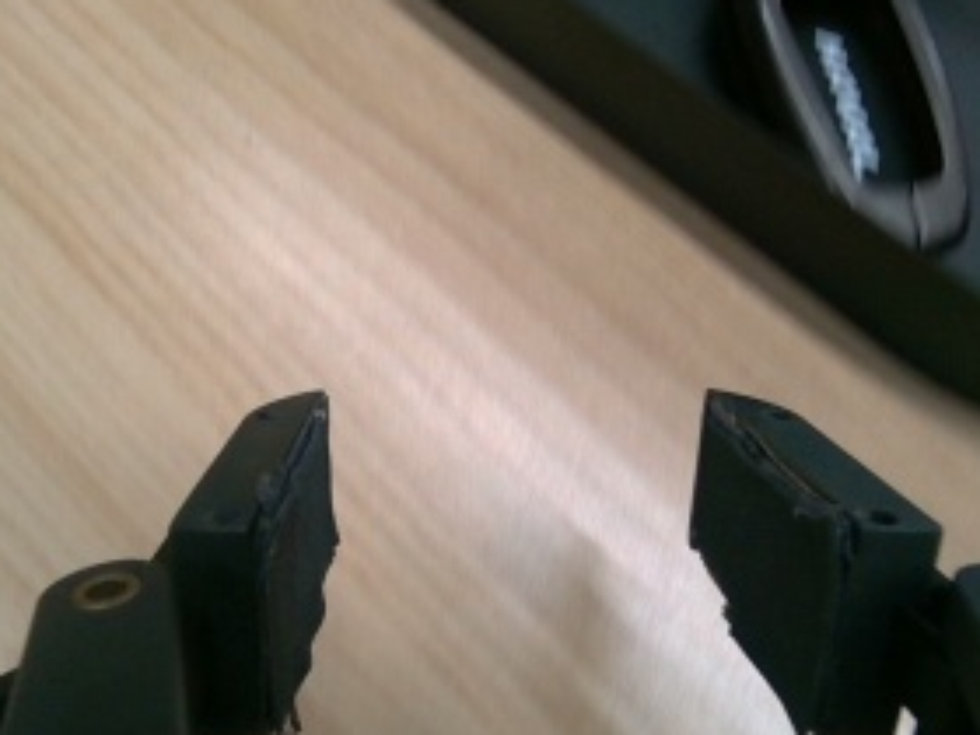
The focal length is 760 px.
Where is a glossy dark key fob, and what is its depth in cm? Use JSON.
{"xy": [845, 82], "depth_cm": 16.7}
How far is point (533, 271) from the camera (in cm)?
16.7
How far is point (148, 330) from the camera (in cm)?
16.3
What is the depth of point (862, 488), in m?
0.074
